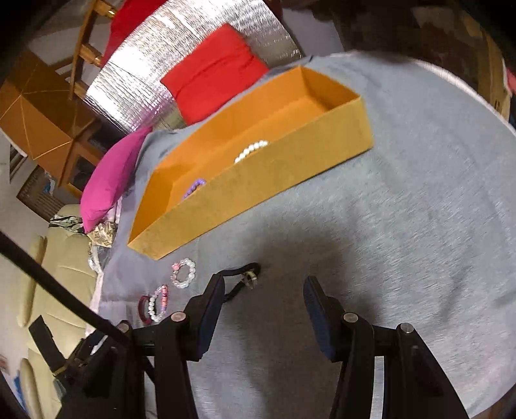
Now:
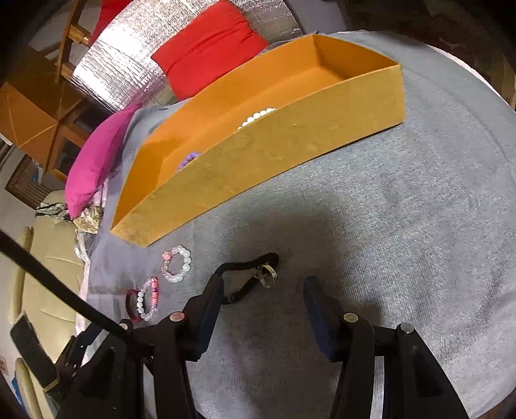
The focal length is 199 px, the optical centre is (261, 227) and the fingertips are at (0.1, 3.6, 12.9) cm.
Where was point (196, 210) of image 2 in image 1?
[201, 229]
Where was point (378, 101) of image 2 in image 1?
[343, 133]
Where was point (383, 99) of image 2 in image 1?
[350, 130]
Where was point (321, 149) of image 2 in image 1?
[300, 177]
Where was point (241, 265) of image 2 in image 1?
[233, 272]
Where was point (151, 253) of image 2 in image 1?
[162, 264]
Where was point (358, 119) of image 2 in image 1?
[331, 149]
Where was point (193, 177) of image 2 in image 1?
[199, 202]
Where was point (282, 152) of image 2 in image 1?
[270, 181]
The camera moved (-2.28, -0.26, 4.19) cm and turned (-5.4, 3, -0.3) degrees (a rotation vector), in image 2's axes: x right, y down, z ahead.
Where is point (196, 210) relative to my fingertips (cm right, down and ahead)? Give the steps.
Same point in image 1: (201, 229)
Lens distortion: small
Corrected for the turn = (201, 229) rotated by (5.4, -3, 0.3) degrees = (189, 210)
Disparity in x = 189 − 196 = -7 px, too small to triangulate
Depth ≈ 20.5 cm
Right of the camera ≈ -7.0 cm
Down from the camera ≈ -1.8 cm
From the fingertips = (right, down, depth) − fingertips = (-7.0, -1.8, 20.5) − (0.1, 3.6, 12.9) = (-7.1, -5.4, 7.6) cm
Between the fingers? no
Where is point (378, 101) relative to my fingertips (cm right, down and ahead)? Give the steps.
Same point in image 1: (343, 133)
Lens distortion: too large to triangulate
Depth ≈ 11.3 cm
Right of the camera ≈ 9.2 cm
Down from the camera ≈ -9.9 cm
From the fingertips = (right, down, depth) − fingertips = (9.2, -9.9, 11.3) − (0.1, 3.6, 12.9) = (9.1, -13.5, -1.6) cm
Between the fingers? no
